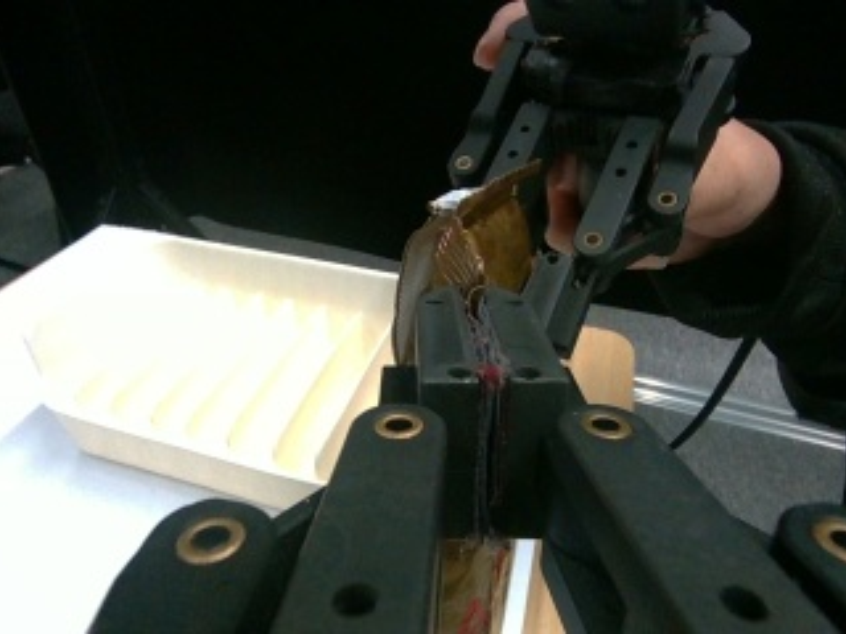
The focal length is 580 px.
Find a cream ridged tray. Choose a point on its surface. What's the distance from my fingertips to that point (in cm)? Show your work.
Where the fingertips would meet: pixel (464, 355), depth ≈ 11.4 cm
Cream ridged tray: pixel (210, 350), depth ≈ 37.2 cm
Ahead = object depth − fingertip depth = 37.2 − 11.4 = 25.8 cm
Right of the fingertips ≈ -14.3 cm
Down from the fingertips ≈ 1.4 cm
Distance = √(ahead² + right² + down²) = √(25.8² + (-14.3)² + 1.4²) = 29.5 cm
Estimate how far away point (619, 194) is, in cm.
16.1
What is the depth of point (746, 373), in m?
1.437
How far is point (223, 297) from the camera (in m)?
0.421
